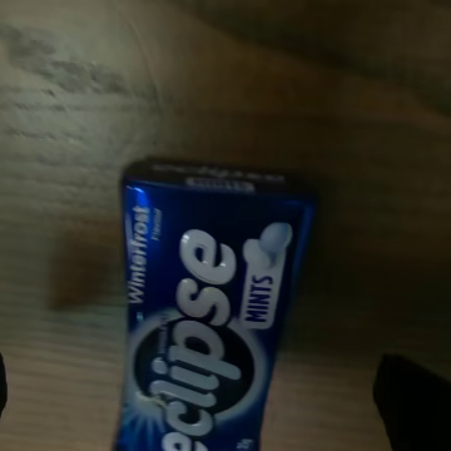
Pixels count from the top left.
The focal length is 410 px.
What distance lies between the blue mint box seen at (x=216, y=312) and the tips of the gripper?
Roughly 2.2cm.
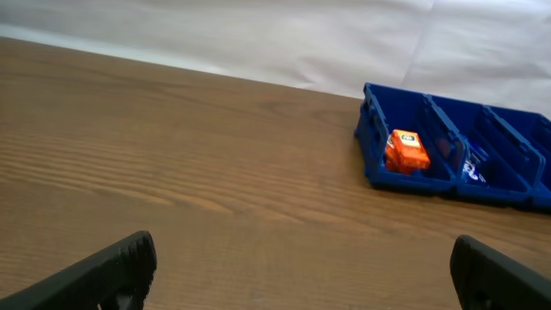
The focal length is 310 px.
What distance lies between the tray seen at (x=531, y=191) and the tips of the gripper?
Roughly 40.2cm.
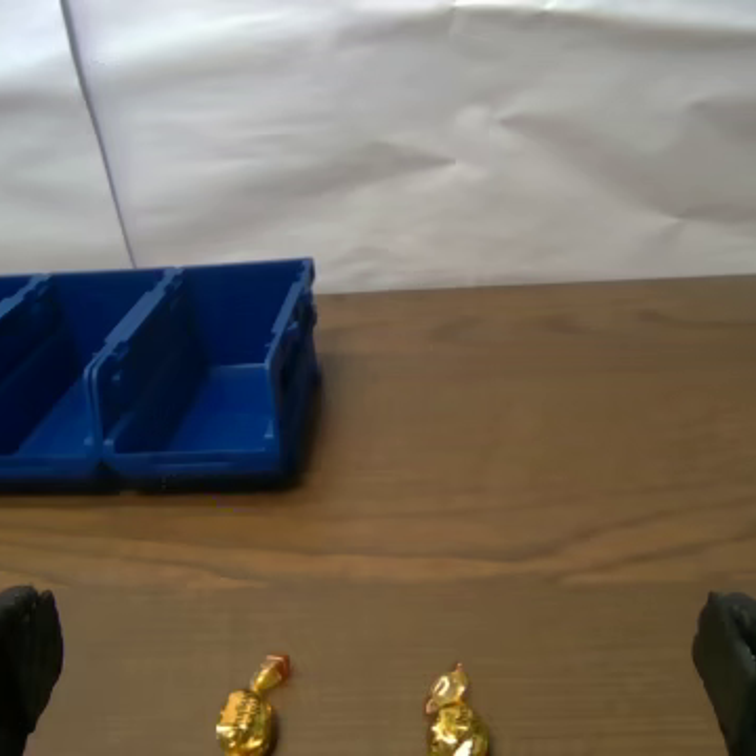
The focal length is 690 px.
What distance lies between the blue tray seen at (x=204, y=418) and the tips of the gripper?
Roughly 37.0cm.
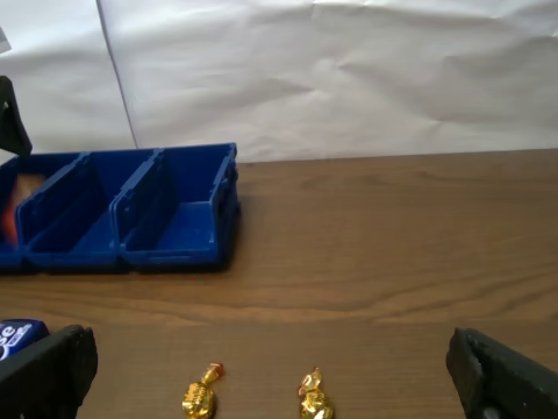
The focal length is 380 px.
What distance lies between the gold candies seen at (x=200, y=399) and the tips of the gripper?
Roughly 19.1cm.
